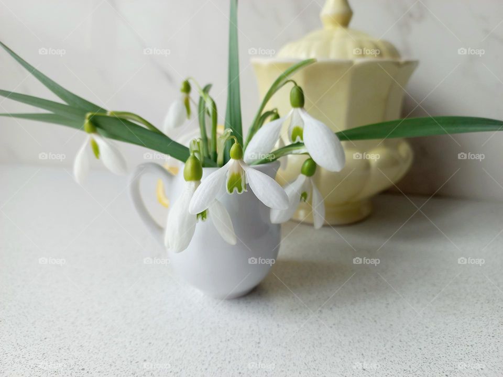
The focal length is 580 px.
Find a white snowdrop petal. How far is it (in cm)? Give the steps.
Position in the image: (181, 221)
Endpoints: (174, 252), (189, 181)
Apparent size = √((189 − 174)² + (252 − 181)²) = 73 px
Real size ≈ 2.3 cm
Depth = focal length × real size / apparent size = 580 × 2.3 / 73 = 18.3 cm
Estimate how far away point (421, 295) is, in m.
0.230
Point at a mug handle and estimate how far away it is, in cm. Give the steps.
Position in the image: (140, 200)
Endpoints: (145, 163), (161, 244)
Apparent size = √((161 − 145)² + (244 − 163)²) = 83 px
Real size ≈ 3.2 cm
Depth = focal length × real size / apparent size = 580 × 3.2 / 83 = 22.4 cm
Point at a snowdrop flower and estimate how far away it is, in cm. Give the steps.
Position in the image: (299, 132)
Endpoints: (259, 129), (341, 144)
Apparent size = √((341 − 259)² + (144 − 129)²) = 83 px
Real size ≈ 2.8 cm
Depth = focal length × real size / apparent size = 580 × 2.8 / 83 = 19.6 cm
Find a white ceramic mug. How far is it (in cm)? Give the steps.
Position in the image: (209, 245)
Endpoints: (131, 175), (266, 272)
Apparent size = √((266 − 131)² + (272 − 175)²) = 166 px
Real size ≈ 6.0 cm
Depth = focal length × real size / apparent size = 580 × 6.0 / 166 = 21.0 cm
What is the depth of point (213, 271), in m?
0.207
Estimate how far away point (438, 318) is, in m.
0.214
